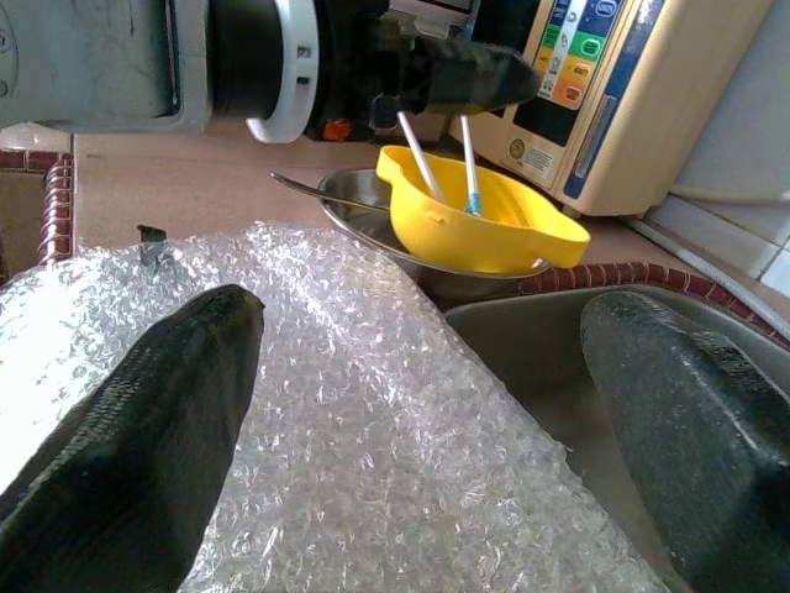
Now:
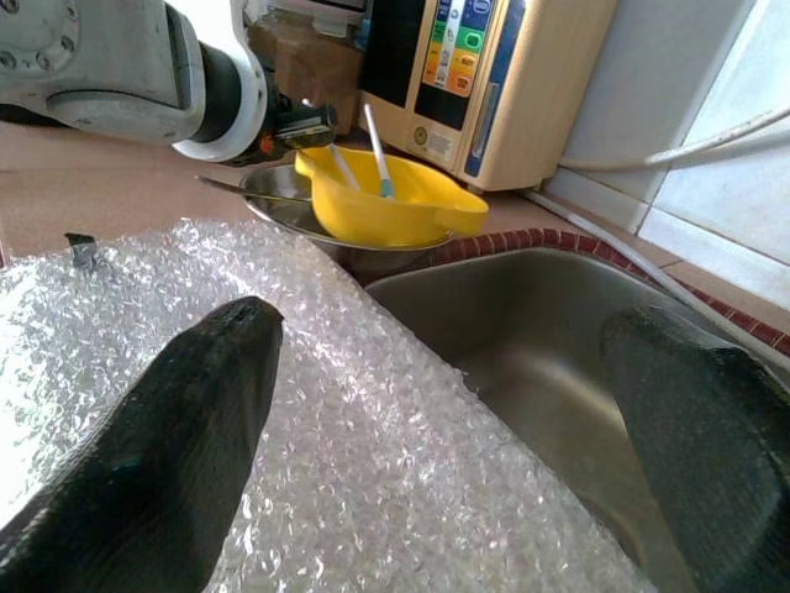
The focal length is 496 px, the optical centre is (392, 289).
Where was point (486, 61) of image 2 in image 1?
[604, 70]
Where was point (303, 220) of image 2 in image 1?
[379, 230]
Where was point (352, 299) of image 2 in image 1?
[433, 333]
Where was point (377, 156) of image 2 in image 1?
[468, 168]
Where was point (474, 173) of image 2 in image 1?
[574, 195]
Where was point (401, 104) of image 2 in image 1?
[499, 113]
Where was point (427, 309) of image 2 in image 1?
[509, 342]
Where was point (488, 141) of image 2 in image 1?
[595, 160]
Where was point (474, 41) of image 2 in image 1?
[592, 48]
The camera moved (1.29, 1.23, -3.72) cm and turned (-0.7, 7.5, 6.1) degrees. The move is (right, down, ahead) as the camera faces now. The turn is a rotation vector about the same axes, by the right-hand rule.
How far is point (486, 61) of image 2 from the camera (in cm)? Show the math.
Same point in image 1: (604, 70)
Lens distortion: small
Without the rotation = (604, 70) rotated by (0.7, -7.5, -6.1) degrees = (509, 55)
Disparity in x = 509 − 486 = 23 px
Pixels from centre = 509 − 392 = 117 px
Depth = (focal length × move right − pixels from centre × move ahead) / disparity = (496 × 1.29 − 117 × (-3.72)) / 23 = (639.84 − (-435.24)) / 23 = 1075.08 / 23 = 46.7 cm
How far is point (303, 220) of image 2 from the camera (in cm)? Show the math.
Same point in image 1: (379, 230)
Lens distortion: small
Without the rotation = (379, 230) rotated by (0.7, -7.5, -6.1) degrees = (307, 228)
Disparity in y = 228 − 220 = 8 px, too small to triangulate
Depth by eye ≈ 35.1 cm
